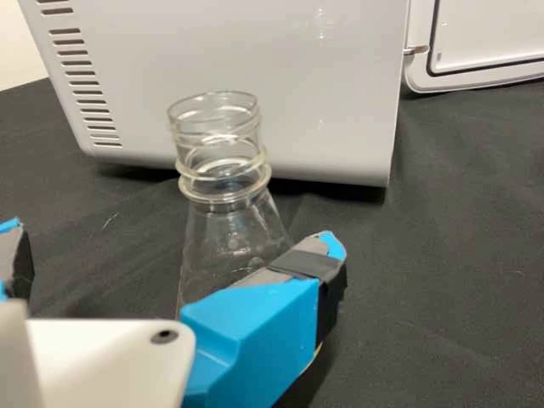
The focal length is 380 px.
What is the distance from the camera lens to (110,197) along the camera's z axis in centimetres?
36.5

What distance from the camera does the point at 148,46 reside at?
28.9 cm

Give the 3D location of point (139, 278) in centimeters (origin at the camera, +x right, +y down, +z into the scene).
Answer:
(-9.1, 5.1, 26.7)

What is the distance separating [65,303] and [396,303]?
214mm

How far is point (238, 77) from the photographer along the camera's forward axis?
0.279 metres

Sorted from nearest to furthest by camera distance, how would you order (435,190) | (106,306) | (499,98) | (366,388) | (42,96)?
(366,388) < (106,306) < (435,190) < (499,98) < (42,96)

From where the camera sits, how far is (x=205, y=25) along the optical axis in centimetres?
26.5

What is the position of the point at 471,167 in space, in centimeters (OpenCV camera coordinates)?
(18.4, -3.4, 34.8)

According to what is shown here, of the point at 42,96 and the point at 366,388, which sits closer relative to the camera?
the point at 366,388

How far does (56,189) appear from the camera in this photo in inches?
15.37

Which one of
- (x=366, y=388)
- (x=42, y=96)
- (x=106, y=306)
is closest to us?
(x=366, y=388)

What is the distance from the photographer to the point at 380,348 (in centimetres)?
20.6

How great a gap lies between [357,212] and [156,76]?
193 mm

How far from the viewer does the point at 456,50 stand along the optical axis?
0.479 meters

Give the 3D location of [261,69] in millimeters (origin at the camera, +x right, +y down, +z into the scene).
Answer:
(-6, -96, 269)

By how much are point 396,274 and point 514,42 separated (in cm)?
41.8

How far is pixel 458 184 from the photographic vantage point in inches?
12.95

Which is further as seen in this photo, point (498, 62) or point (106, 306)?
point (498, 62)

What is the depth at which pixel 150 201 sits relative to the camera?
1.137 ft

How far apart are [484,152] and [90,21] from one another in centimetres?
36.5

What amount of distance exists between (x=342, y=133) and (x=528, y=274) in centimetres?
14.9

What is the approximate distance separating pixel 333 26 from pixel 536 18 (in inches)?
15.66

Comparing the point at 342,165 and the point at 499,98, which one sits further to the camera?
the point at 499,98
